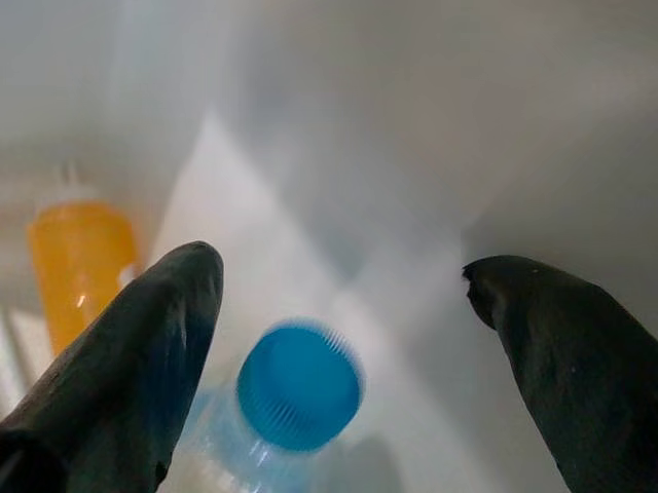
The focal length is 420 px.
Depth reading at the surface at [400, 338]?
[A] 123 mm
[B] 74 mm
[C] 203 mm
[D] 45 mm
[A] 123 mm

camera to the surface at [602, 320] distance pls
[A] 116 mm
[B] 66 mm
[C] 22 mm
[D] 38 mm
[B] 66 mm

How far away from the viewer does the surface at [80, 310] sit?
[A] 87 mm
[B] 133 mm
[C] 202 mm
[C] 202 mm

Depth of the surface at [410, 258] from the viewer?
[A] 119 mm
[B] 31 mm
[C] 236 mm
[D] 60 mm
[A] 119 mm

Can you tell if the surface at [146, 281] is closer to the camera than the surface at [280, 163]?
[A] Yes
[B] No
[A] Yes

